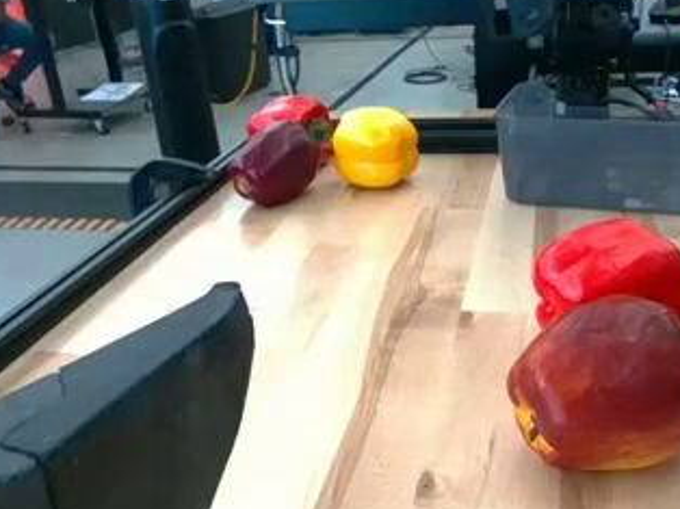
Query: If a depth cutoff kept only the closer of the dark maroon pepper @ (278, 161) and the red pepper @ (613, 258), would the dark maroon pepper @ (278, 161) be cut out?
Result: yes
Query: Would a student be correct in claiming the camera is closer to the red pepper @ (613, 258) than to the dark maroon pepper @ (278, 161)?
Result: yes
